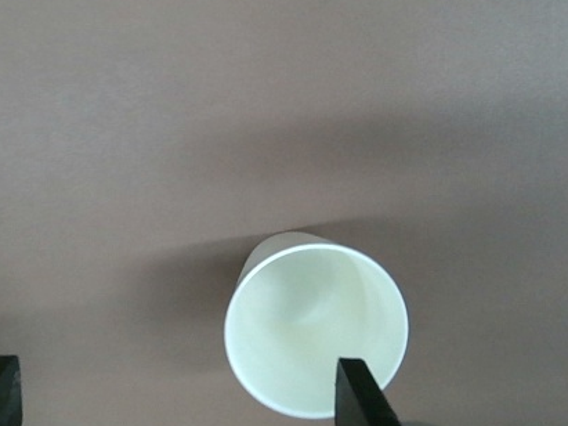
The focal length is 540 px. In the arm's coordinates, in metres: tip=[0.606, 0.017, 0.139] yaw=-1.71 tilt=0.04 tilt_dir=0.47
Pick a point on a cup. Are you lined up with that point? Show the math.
Cup: pixel (313, 303)
Spot straight below the gripper: (199, 277)
Gap right in the image ~ 0.065 m
Gap up in the image ~ -0.015 m
Image right, in the arm's axes = (cos(yaw), sin(yaw)) = (cos(-1.71), sin(-1.71)) = (-0.139, -0.990)
Image up, in the arm's axes = (-sin(yaw), cos(yaw)) = (0.990, -0.139)
Move = gap right * image right + gap up * image up = 0.065 * (-0.139, -0.990) + (-0.015) * (0.990, -0.139) = (-0.024, -0.062) m
Target = tip + move = (0.606, 0.017) + (-0.024, -0.062) = (0.582, -0.045) m
Distance to move = sqrt((-0.024)**2 + (-0.062)**2) = 0.066 m
Lined up (within 0.02 m)? 0.066 >= 0.02, so no
